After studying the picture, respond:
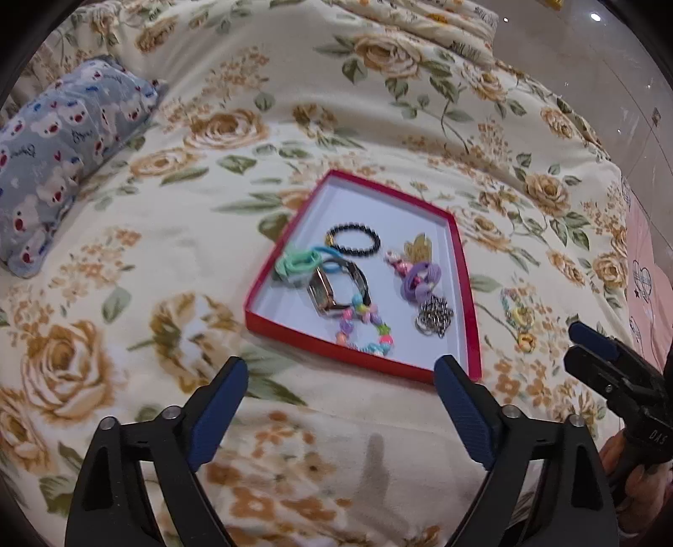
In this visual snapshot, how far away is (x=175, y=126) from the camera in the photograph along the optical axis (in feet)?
1.333

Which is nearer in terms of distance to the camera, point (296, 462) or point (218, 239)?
point (296, 462)

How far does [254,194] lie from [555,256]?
2.093 ft

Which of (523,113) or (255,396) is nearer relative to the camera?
(255,396)

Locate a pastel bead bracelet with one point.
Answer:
(364, 326)

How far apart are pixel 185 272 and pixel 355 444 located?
22.7cm

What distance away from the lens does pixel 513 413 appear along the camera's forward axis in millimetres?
65

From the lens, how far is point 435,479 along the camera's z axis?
0.147 m

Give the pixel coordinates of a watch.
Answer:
(337, 286)

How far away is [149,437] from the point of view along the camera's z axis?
0.053m

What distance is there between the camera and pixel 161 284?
8.83 inches

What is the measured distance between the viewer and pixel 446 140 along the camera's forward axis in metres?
0.509

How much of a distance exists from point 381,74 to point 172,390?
2.161 ft

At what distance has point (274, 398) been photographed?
0.614 ft

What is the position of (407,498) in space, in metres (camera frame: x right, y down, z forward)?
(0.048, 0.151, 0.136)

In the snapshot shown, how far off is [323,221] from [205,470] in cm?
29.9

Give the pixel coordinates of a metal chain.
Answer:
[435,316]

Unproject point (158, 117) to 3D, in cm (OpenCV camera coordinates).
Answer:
(-43.4, -40.5, 39.7)

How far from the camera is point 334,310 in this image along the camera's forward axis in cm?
23.9

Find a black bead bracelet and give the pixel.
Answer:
(352, 239)

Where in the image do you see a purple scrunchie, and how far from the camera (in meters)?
(419, 280), 0.276 meters

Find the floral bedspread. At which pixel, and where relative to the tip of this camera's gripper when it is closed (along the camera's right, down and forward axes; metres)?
(177,236), offset (-0.199, -0.098, 0.135)

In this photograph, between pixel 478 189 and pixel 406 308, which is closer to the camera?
pixel 406 308
